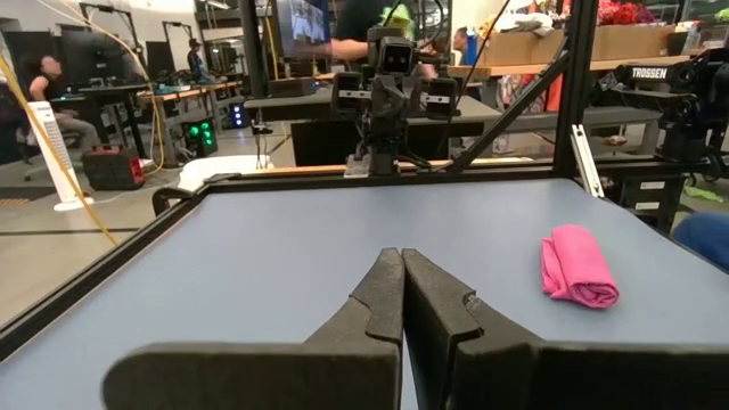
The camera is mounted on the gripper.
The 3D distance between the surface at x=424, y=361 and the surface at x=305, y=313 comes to 0.33m.
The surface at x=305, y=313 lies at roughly 0.39m from the camera.
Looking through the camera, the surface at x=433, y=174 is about 0.76m away.
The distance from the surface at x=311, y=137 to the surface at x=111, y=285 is 1.15m.
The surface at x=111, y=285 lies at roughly 0.47m from the camera.
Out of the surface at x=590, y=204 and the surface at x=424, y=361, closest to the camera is the surface at x=424, y=361.
